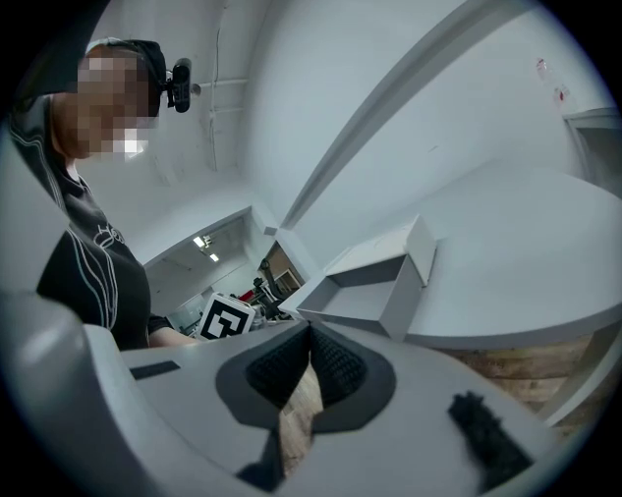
Find the real distance, not the image one, between the spot at pixel (x=254, y=209) and the spot at pixel (x=405, y=130). (Unit: m) Answer: approx. 2.34 m
Out of the spot at pixel (x=254, y=209) and the spot at pixel (x=405, y=295), which one is the farther away? Answer: the spot at pixel (x=254, y=209)
camera to the spot at pixel (x=185, y=311) distance pls
(Unit: m) Answer: approx. 4.90 m
Checking: how far is the spot at pixel (x=303, y=140) from the spot at pixel (x=405, y=295)? (Unit: m) Answer: approx. 1.46 m
